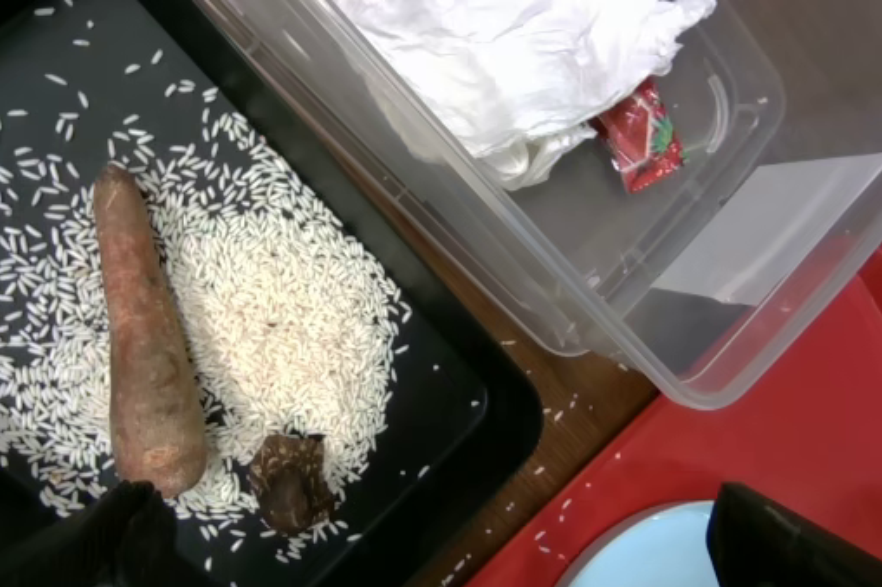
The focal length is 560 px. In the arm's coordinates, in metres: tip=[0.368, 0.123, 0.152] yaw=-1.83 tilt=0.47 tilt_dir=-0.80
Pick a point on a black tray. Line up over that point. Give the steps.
Black tray: pixel (441, 416)
Where the gripper would land: (347, 367)
Error right in the image ≈ 0.044 m
Error up in the image ≈ -0.025 m
Image right, in the arm's axes = (cos(yaw), sin(yaw)) = (cos(-1.83), sin(-1.83)) = (-0.256, -0.967)
Image up, in the arm's axes = (-sin(yaw), cos(yaw)) = (0.967, -0.256)
Move = error right × image right + error up × image up = 0.044 × (-0.256, -0.967) + (-0.025) × (0.967, -0.256) = (-0.035, -0.036) m
Target = tip + move = (0.368, 0.123) + (-0.035, -0.036) = (0.333, 0.087) m
Length of the move = √((-0.035)² + (-0.036)²) = 0.050 m
Already lined up (within 0.02 m)? 0.050 ≥ 0.02, so no
